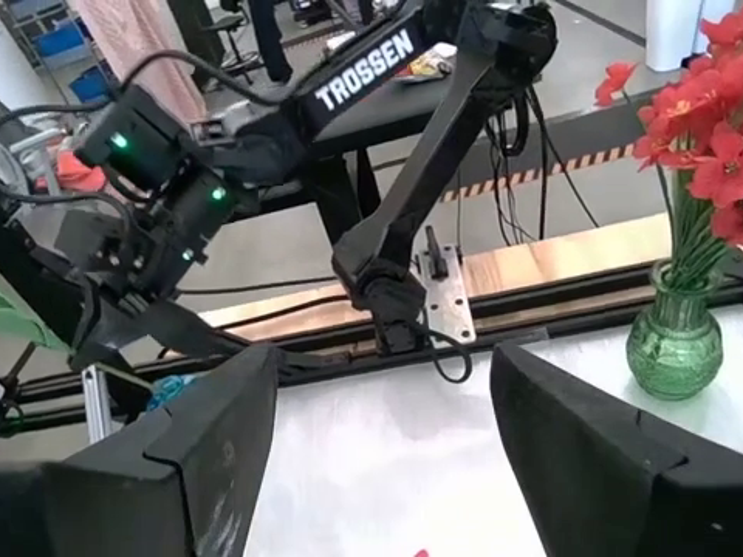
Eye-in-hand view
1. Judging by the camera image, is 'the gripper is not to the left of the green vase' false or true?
false
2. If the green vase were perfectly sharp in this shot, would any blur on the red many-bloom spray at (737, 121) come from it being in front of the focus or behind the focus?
in front of the focus
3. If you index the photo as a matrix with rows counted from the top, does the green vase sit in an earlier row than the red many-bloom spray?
no
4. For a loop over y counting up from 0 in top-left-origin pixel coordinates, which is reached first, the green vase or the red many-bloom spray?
the red many-bloom spray
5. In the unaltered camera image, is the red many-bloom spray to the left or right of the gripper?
right
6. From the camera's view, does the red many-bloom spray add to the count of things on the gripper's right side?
yes
